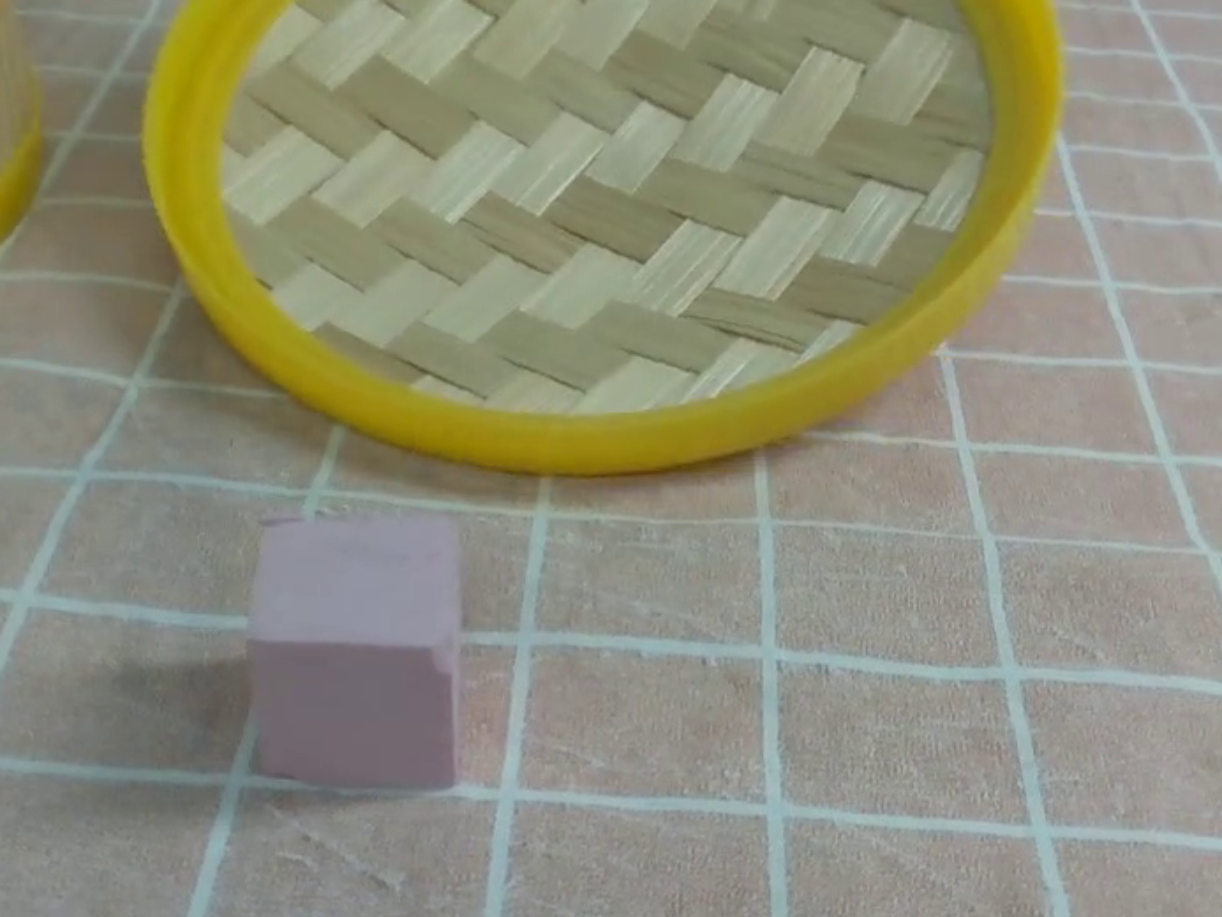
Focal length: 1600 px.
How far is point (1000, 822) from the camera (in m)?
0.285
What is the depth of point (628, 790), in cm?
28.5
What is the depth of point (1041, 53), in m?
0.375
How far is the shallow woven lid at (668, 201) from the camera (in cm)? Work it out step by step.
Physical size ≈ 18.8 cm
Edge pixels: (224, 201), (972, 201)
Size in pixels = 972 - 224 = 748 px
Depth = focal length × physical size / size in pixels = 1600 × 18.8 / 748 = 40.2 cm
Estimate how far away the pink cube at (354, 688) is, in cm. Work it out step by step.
Physical size ≈ 4.7 cm
Edge pixels: (354, 521), (354, 787)
Size in pixels = 787 - 521 = 266 px
Depth = focal length × physical size / size in pixels = 1600 × 4.7 / 266 = 28.3 cm
